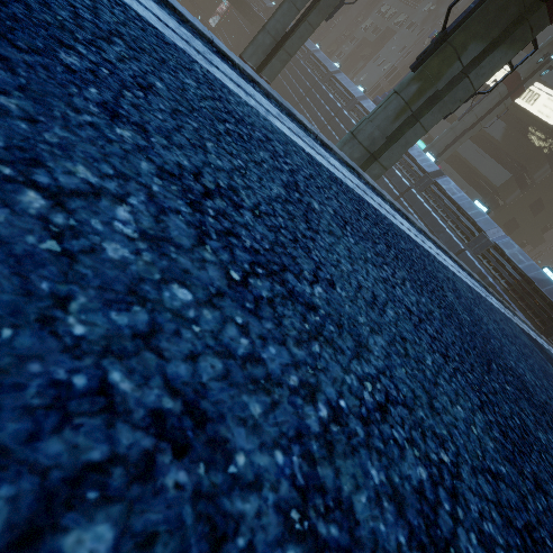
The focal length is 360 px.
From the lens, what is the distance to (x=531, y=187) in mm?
32323

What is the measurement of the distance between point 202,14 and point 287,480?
81.8 metres

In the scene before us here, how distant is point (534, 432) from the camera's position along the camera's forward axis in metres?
1.90

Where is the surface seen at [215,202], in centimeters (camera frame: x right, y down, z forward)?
(-16, -20, 96)

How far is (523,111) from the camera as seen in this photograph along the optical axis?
99.7ft

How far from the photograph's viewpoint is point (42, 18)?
0.92m

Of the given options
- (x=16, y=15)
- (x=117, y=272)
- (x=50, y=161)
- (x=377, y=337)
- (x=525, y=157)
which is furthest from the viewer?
(x=525, y=157)

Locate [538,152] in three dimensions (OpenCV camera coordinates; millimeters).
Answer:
(22755, -10807, 28965)

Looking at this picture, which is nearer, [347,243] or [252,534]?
[252,534]

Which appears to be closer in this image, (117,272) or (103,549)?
(103,549)

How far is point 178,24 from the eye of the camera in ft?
7.41

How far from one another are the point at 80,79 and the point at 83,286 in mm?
635

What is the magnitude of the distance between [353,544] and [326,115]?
1388 inches

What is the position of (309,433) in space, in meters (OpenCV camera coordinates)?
(0.06, 0.27, 0.65)

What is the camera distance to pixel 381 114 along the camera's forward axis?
10579 mm

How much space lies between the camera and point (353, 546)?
57cm

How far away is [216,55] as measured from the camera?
2506mm

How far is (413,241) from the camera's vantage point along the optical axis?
11.4 ft

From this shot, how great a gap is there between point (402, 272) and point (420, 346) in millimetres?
777

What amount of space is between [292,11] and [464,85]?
36.1 feet

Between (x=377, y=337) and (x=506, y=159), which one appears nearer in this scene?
(x=377, y=337)

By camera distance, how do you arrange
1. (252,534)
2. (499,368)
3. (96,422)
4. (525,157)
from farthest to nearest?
(525,157) → (499,368) → (252,534) → (96,422)

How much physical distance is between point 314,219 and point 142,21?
119cm
